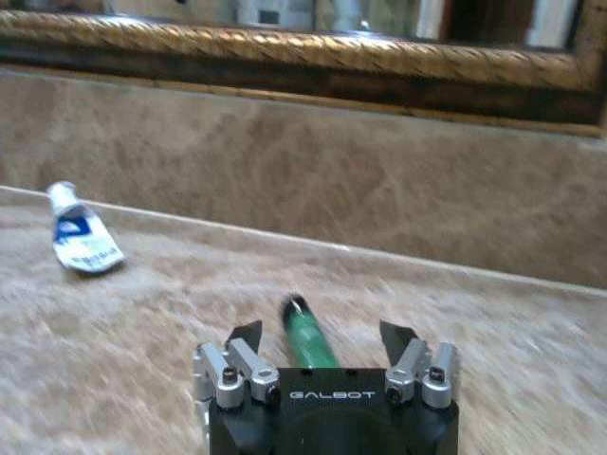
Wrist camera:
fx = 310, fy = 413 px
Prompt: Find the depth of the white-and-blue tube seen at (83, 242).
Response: About 337 millimetres.

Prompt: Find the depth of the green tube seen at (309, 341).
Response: About 216 millimetres.

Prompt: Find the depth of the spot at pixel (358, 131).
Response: About 345 millimetres.

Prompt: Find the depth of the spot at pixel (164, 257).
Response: About 333 millimetres.

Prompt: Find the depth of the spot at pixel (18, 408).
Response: About 186 millimetres.

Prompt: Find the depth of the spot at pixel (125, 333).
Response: About 240 millimetres.

